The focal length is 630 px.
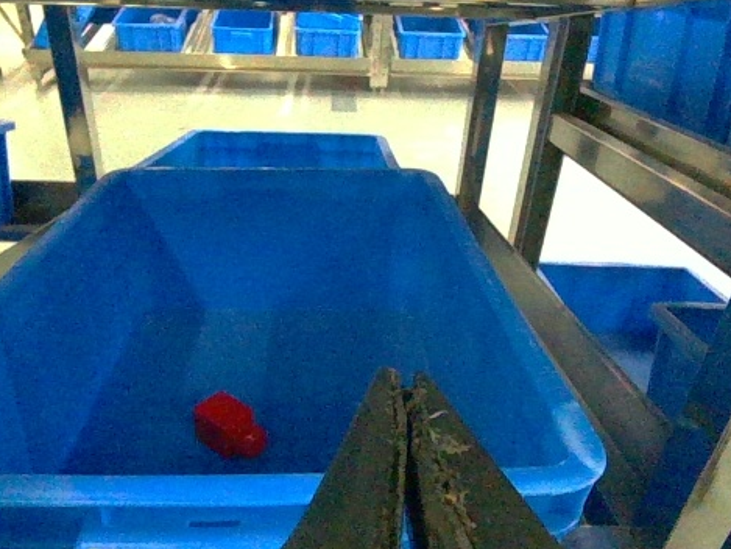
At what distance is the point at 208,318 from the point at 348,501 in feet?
2.048

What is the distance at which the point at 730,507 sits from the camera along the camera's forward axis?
1.288 ft

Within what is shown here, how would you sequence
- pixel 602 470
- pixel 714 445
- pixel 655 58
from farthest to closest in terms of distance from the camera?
pixel 655 58
pixel 714 445
pixel 602 470

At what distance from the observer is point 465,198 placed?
1.055 m

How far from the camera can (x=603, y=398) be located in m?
0.544

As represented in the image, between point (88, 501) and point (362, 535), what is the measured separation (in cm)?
19.3

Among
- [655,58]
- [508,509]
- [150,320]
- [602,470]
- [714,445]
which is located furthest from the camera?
[655,58]

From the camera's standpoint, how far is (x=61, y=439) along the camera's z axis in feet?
1.467

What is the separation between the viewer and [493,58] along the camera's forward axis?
97.0cm

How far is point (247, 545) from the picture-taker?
0.238 m

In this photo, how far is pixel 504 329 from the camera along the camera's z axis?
0.366m

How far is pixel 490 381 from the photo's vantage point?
0.394 m

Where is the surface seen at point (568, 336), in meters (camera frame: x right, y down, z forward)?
(0.199, 0.060, 0.626)

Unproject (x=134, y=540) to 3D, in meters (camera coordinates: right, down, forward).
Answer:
(-0.088, 0.102, 0.237)

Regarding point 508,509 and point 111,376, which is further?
point 111,376

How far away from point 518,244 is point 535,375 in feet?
2.579

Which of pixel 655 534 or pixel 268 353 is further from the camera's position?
pixel 268 353

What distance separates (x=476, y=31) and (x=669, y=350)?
0.555 meters

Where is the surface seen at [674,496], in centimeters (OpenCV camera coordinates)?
(19.3, 13.9, 40.2)

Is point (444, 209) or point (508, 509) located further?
point (444, 209)

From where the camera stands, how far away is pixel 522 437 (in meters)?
0.329

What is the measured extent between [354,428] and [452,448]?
1.3 centimetres

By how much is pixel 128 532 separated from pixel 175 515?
0.020 m
